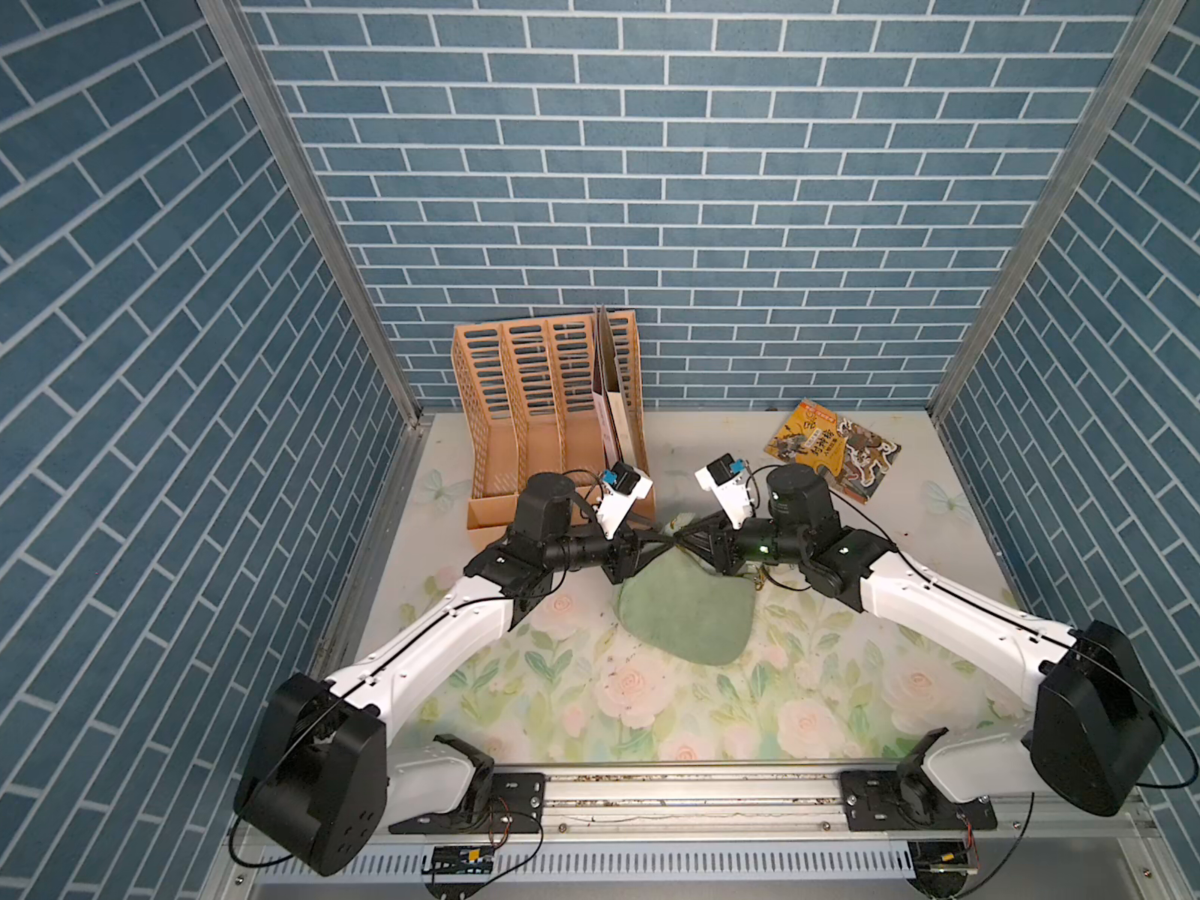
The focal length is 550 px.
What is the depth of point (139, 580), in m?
0.60
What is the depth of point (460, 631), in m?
0.52
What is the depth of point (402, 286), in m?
1.03
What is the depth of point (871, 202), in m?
0.92
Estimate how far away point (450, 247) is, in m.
0.96
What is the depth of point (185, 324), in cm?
66.3
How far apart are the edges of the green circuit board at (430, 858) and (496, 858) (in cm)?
8.8
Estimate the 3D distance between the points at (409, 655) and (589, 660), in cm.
43.9
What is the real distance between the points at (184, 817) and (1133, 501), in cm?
128.7
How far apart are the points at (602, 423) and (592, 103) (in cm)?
46.5
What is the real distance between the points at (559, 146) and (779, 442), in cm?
68.3
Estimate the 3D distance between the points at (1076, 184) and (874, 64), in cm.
38.7
